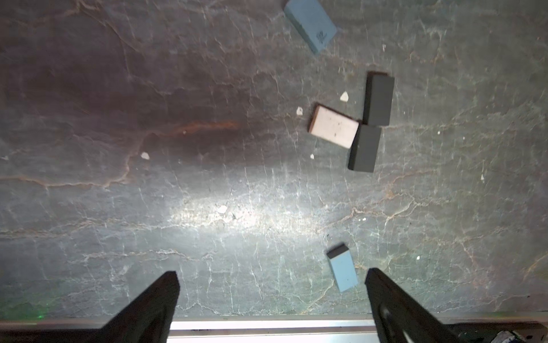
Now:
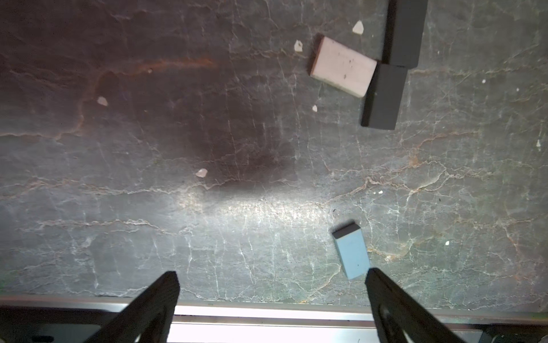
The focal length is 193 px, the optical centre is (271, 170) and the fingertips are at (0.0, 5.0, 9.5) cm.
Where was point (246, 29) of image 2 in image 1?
[260, 99]
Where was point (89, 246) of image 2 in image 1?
[125, 273]
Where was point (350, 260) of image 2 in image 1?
[341, 275]
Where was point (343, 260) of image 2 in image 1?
[335, 276]
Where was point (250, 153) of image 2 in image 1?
[261, 192]
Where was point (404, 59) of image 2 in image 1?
[379, 121]
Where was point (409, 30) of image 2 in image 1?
[381, 100]
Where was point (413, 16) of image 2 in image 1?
[384, 90]
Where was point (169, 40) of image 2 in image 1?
[201, 109]
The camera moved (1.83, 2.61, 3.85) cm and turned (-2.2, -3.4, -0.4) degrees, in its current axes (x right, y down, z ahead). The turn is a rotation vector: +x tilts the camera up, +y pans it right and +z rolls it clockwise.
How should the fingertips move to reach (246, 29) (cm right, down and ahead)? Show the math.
In image 1: (260, 99)
Lens distortion: small
Corrected for the turn = (260, 99) rotated by (2.2, 3.4, 0.4) degrees = (272, 91)
Shift in y = 91 − 29 = 62 px
Pixels from centre = 91 − 170 = -79 px
Depth = (focal length × move down − pixels from centre × move ahead) ÷ shift = (193 × 2.61 − (-79) × 3.85) ÷ 62 = (503.73 − (-304.15)) ÷ 62 = 807.88 ÷ 62 = 13.0 cm
Right of the camera ≈ -1.7 cm
Down from the camera ≈ -8.9 cm
From the fingertips = (right, down, depth) − fingertips = (-1.7, -8.9, 13.0) − (0.0, 5.0, 9.5) = (-1.7, -13.9, 3.5) cm
If I closed now, would that point be between the fingertips? no
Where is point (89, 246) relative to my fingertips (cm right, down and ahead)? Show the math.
In image 1: (125, 273)
Lens distortion: small
Corrected for the turn = (125, 273) rotated by (2.2, 3.4, 0.4) degrees = (144, 259)
Shift in x = 144 − 89 = 55 px
Pixels from centre = 144 − 271 = -127 px
Depth = (focal length × move right − pixels from centre × move ahead) ÷ shift = (193 × 1.83 − (-127) × 3.85) ÷ 55 = (353.19 − (-488.95)) ÷ 55 = 842.14 ÷ 55 = 15.3 cm
Right of the camera ≈ -14.5 cm
Down from the camera ≈ 5.7 cm
From the fingertips = (right, down, depth) − fingertips = (-14.5, 5.7, 15.3) − (0.0, 5.0, 9.5) = (-14.5, 0.7, 5.8) cm
If I closed now, would that point be between the fingertips? no
